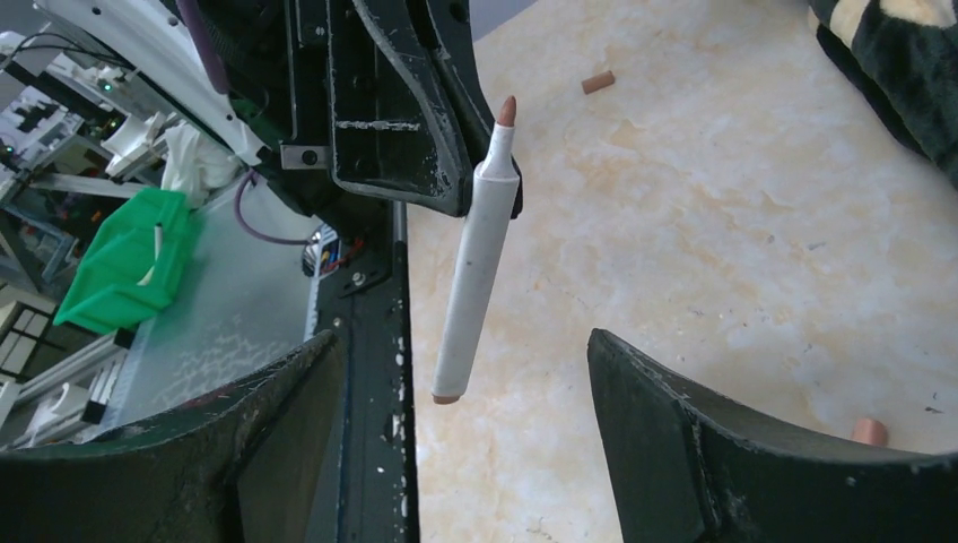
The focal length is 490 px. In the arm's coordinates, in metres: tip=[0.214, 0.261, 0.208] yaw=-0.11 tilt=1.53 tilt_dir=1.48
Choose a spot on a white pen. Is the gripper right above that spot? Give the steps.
White pen: at (494, 178)
Spot straight below the gripper: (631, 490)
Gap right in the picture ≈ 0.028 m, ignoring height (the point only appears left of the landing spot because of the viewpoint)
Gap up in the picture ≈ 0.024 m
Picture right, in the arm's axes = (cos(yaw), sin(yaw)) = (cos(-0.11), sin(-0.11)) = (0.994, -0.110)
Picture up, in the arm's axes = (-sin(yaw), cos(yaw)) = (0.110, 0.994)
Move = gap right × picture right + gap up × picture up = 0.028 × (0.994, -0.110) + 0.024 × (0.110, 0.994) = (0.030, 0.021) m
New position = tip + move = (0.214, 0.261) + (0.030, 0.021) = (0.244, 0.282) m
Length of the move = √(0.030² + 0.021²) = 0.037 m
Lined up (within 0.02 m)? 0.037 ≥ 0.02, so no
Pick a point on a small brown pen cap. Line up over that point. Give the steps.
Small brown pen cap: at (603, 79)
Spot straight below the gripper: (631, 490)
Gap right in the picture ≈ 0.051 m, ignoring height (the point only appears left of the landing spot because of the viewpoint)
Gap up in the picture ≈ 0.371 m
Picture right, in the arm's axes = (cos(yaw), sin(yaw)) = (cos(-0.11), sin(-0.11)) = (0.994, -0.110)
Picture up, in the arm's axes = (-sin(yaw), cos(yaw)) = (0.110, 0.994)
Move = gap right × picture right + gap up × picture up = 0.051 × (0.994, -0.110) + 0.371 × (0.110, 0.994) = (0.092, 0.363) m
New position = tip + move = (0.214, 0.261) + (0.092, 0.363) = (0.306, 0.624) m
Length of the move = √(0.092² + 0.363²) = 0.374 m
Lined up before moving (within 0.02 m)? 0.374 ≥ 0.02, so no
